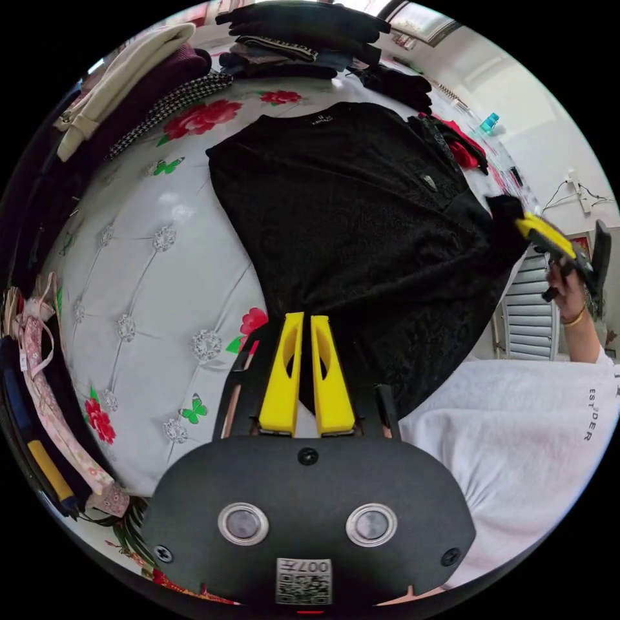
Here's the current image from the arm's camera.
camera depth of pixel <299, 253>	0.180m.
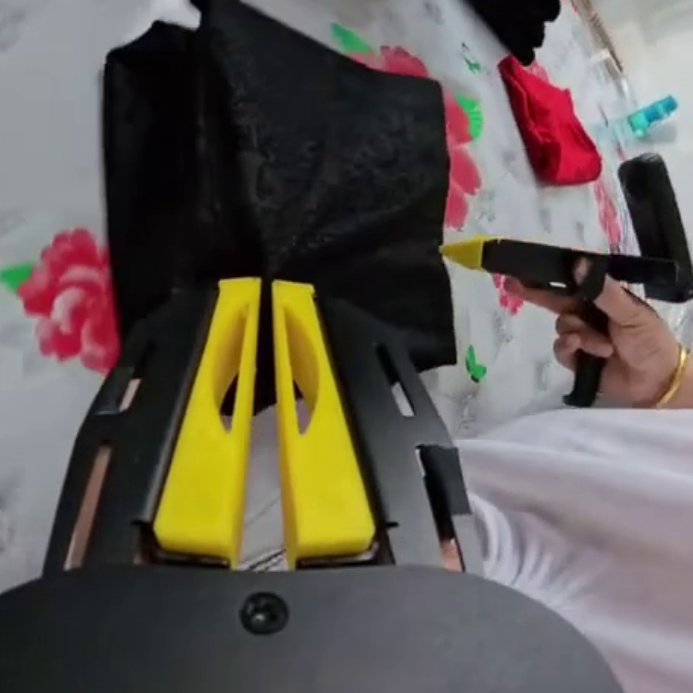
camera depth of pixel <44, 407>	0.171m.
